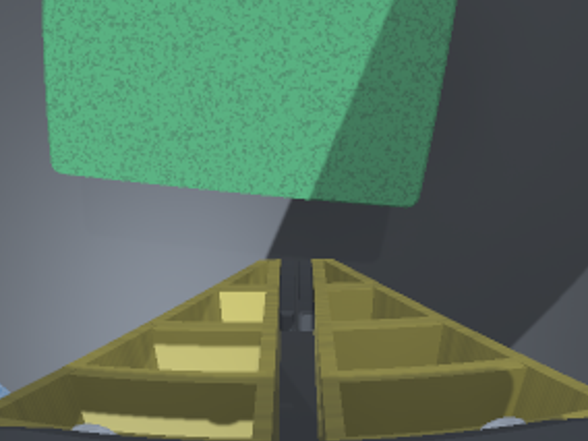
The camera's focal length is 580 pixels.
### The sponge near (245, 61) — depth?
12.7 centimetres

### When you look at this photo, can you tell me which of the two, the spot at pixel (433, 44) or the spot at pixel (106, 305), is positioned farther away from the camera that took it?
The spot at pixel (106, 305)

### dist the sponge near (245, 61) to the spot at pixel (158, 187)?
6.7 centimetres

